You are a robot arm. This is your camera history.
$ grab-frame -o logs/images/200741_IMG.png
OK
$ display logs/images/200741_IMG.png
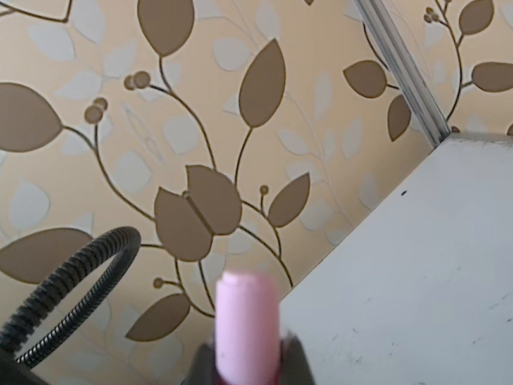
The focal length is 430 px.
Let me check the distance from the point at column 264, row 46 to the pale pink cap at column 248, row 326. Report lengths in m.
0.708 m

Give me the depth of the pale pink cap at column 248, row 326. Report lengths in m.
0.086 m

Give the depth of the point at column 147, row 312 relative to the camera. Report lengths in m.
0.741 m

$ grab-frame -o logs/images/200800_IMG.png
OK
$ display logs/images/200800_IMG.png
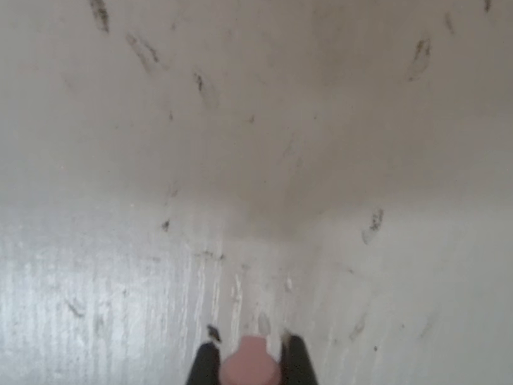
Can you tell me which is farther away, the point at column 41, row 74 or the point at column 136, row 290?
The point at column 136, row 290

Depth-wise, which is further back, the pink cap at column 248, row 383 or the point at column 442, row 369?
The point at column 442, row 369

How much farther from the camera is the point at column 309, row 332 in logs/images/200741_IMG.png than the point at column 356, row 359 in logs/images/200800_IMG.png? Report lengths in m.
0.495 m

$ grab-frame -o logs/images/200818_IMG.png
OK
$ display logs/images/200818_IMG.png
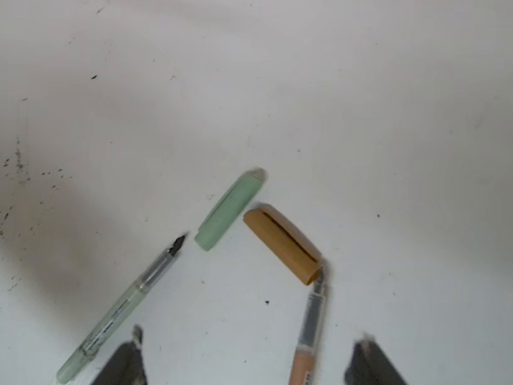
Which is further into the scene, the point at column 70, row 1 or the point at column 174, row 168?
The point at column 70, row 1

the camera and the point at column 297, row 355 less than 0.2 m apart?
No

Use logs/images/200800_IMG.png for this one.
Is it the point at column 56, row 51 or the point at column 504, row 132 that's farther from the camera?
The point at column 504, row 132

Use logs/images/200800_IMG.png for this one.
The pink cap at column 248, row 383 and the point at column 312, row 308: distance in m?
0.054 m

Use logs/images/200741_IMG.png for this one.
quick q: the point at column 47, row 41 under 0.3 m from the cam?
No

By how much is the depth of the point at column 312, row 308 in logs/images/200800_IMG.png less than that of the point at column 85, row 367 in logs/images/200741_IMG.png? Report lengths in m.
0.585 m

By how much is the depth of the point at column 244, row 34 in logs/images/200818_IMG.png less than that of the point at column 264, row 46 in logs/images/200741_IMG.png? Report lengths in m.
0.402 m

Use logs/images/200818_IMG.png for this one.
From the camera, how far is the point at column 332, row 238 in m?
0.275 m

